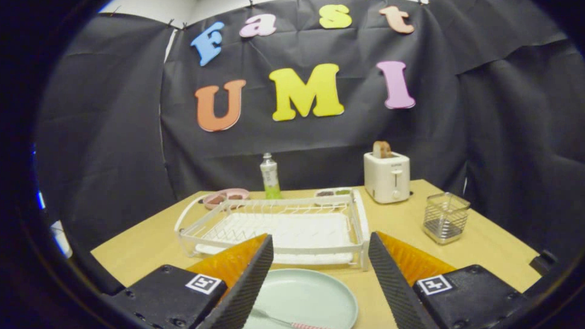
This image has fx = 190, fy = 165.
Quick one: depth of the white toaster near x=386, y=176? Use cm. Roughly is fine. 57 cm
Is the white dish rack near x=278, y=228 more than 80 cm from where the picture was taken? No
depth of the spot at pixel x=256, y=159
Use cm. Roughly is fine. 98 cm
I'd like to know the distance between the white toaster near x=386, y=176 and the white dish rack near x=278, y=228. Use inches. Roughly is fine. 15 in
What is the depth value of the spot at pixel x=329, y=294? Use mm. 246 mm
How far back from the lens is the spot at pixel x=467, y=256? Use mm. 218 mm
